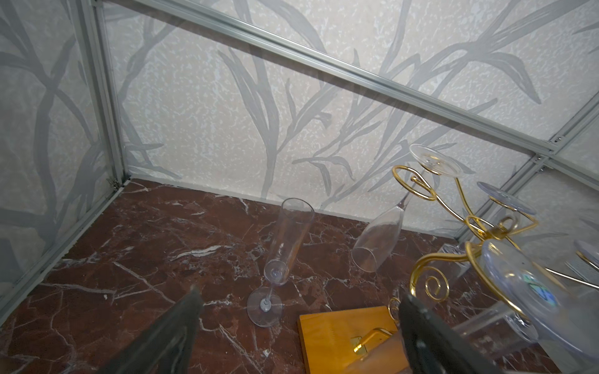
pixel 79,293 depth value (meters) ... 0.34
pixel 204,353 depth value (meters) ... 0.33
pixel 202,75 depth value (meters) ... 0.47
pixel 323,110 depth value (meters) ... 0.54
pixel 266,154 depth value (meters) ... 0.60
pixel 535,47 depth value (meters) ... 0.50
